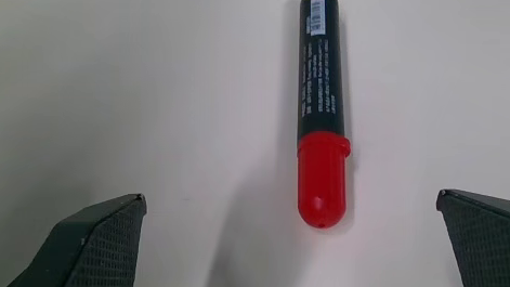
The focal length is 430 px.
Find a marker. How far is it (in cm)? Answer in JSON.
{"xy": [322, 116], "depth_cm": 14.7}
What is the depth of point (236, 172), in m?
0.145
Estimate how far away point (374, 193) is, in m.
0.145
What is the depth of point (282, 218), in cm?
13.7
